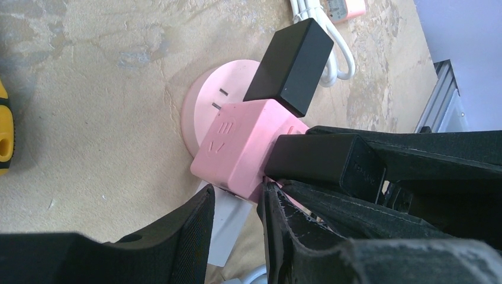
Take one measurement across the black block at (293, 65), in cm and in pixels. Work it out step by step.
Actual span ≈ 4.6 cm
Edges: (264, 54), (319, 76)
Apparent span = √((319 − 264)² + (76 − 54)²) = 59 px
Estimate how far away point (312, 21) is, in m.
0.182
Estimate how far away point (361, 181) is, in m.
0.112
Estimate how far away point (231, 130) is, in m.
0.156
